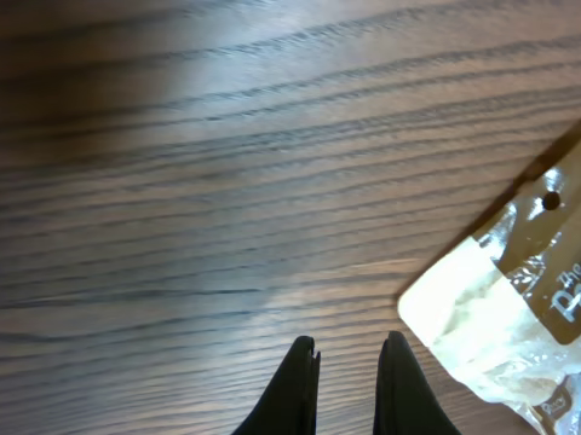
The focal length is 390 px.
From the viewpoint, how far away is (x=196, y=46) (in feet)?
0.354

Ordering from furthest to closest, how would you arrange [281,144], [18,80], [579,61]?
[579,61], [281,144], [18,80]

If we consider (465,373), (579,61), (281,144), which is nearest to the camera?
(281,144)

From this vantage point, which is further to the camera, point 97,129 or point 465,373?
point 465,373

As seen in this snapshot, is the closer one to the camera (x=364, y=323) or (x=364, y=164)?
(x=364, y=164)

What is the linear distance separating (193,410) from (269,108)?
0.116m

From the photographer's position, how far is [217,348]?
0.477ft

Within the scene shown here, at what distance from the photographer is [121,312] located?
0.130 meters

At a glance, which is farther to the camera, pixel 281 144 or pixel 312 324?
pixel 312 324

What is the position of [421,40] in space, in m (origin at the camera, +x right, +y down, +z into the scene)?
(0.043, -0.058, 0.124)

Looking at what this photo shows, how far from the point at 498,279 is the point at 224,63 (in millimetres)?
133

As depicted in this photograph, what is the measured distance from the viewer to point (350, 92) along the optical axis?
124 millimetres

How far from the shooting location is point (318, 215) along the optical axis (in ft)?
0.450

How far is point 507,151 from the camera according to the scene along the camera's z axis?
151 mm

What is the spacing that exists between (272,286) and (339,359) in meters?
0.050

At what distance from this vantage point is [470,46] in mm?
130

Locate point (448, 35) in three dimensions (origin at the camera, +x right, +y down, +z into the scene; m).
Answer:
(0.053, -0.061, 0.126)

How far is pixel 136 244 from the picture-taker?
12.3cm

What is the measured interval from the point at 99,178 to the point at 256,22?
0.201 ft

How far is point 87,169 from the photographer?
0.112 m

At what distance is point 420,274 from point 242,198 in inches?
3.27

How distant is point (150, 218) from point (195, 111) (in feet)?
0.114

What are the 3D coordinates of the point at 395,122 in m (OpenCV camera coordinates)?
(0.036, -0.033, 0.132)
